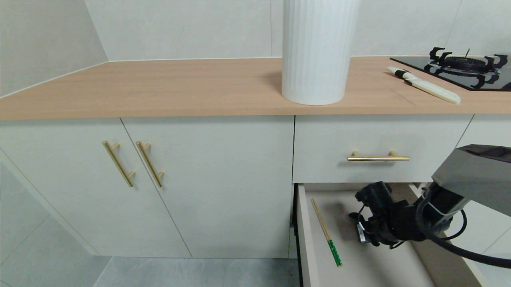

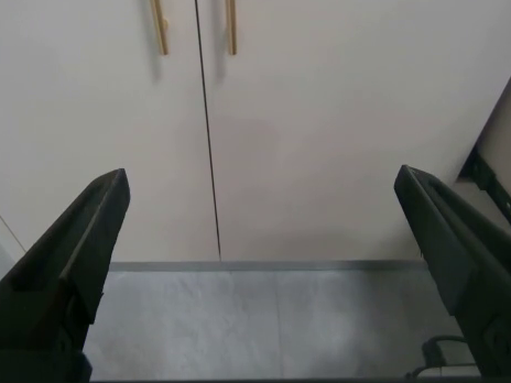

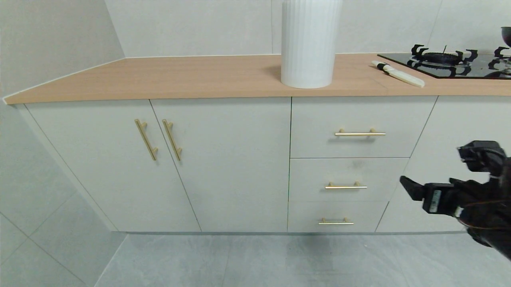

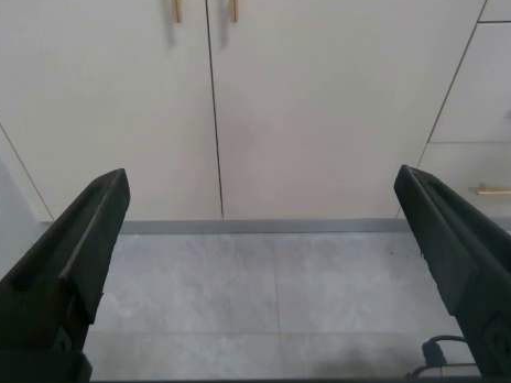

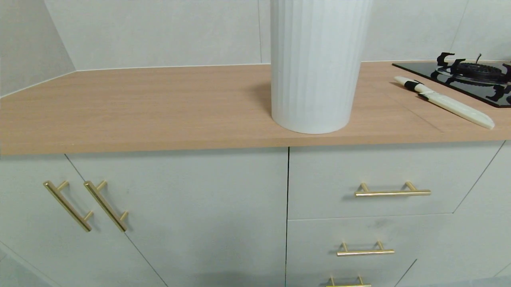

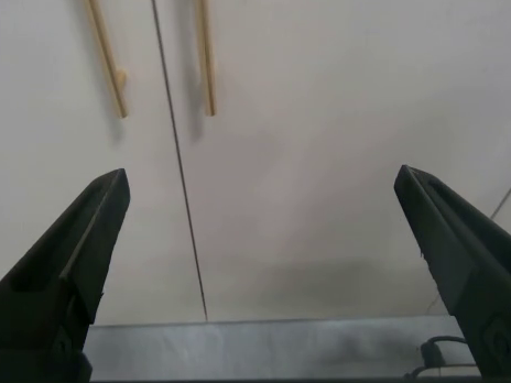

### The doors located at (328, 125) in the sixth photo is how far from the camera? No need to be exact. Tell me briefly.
Estimated at 363 millimetres.

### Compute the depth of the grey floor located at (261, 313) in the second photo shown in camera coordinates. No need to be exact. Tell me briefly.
Close to 813 millimetres.

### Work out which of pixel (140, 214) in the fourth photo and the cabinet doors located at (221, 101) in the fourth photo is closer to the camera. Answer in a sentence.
It's the cabinet doors located at (221, 101) in the fourth photo.

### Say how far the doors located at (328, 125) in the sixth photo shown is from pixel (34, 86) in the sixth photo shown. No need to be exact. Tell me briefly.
They're about 276 millimetres apart.

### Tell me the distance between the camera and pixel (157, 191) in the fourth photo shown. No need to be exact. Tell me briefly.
Roughly 785 millimetres from the viewpoint.

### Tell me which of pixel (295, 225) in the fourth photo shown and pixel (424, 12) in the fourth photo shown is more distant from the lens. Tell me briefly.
Pixel (295, 225) in the fourth photo shown, it's more distant.

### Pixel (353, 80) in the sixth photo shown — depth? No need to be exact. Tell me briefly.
Approximately 329 millimetres.

